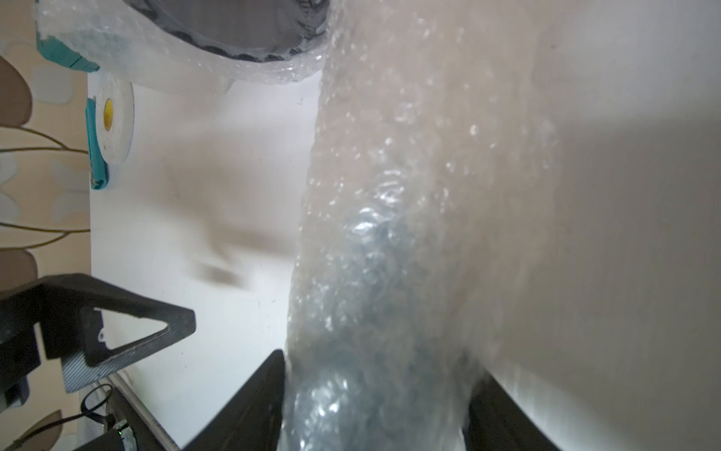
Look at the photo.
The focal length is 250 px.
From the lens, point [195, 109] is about 239 mm away.
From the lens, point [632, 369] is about 87 mm away.
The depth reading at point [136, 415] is 327 mm.
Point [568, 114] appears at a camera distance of 93 mm.
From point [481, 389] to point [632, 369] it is 59 mm.
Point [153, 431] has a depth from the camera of 299 mm.
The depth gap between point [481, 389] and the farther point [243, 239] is 126 mm.
